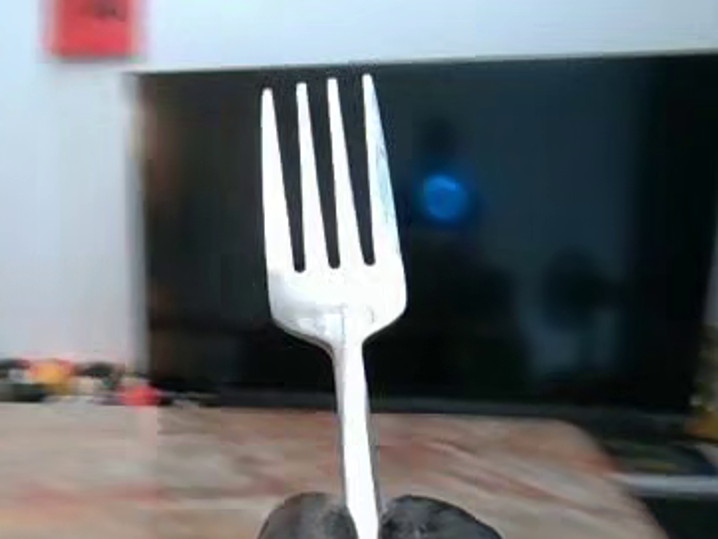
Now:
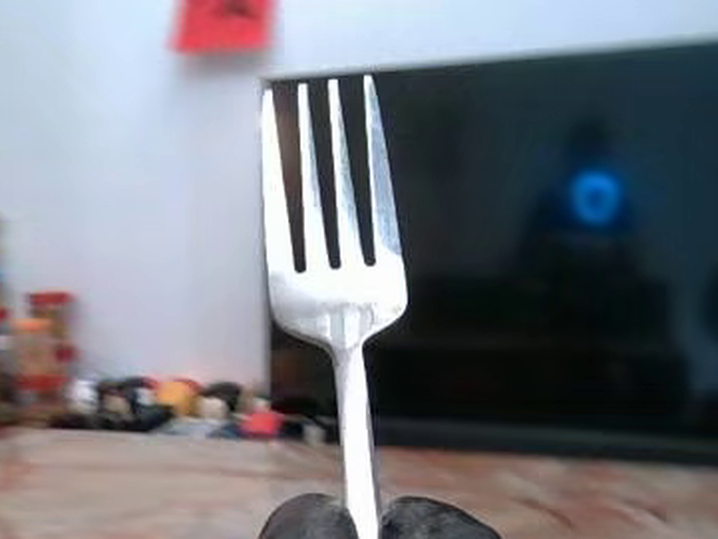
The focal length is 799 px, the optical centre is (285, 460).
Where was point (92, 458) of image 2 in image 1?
out of view
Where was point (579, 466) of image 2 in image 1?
[419, 425]
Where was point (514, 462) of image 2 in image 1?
hidden
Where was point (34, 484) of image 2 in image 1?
out of view
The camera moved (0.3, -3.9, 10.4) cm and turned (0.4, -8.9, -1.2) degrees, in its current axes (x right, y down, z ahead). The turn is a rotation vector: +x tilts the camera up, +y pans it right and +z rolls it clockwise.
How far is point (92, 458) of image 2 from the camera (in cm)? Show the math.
Same point in image 1: out of view, so can't triangulate
Estimated depth: about 93.2 cm
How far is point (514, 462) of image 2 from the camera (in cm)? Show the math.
Same point in image 1: hidden, so can't triangulate
Estimated depth: about 88.6 cm
